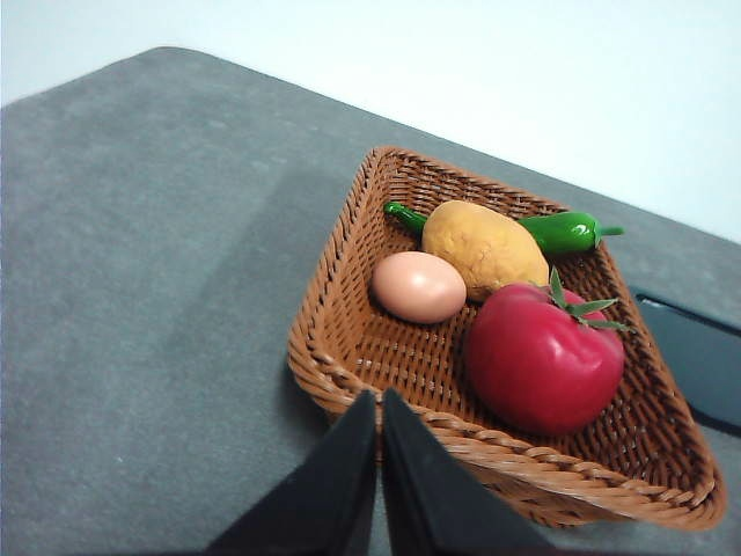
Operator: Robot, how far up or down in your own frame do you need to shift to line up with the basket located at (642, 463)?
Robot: down: 9.9 cm
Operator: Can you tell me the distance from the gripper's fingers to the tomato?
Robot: roughly 14.6 cm
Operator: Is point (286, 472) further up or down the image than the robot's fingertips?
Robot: down
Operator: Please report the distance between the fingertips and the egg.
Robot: roughly 18.9 cm
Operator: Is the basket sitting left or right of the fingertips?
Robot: right
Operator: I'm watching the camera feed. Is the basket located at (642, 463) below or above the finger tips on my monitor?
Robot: below
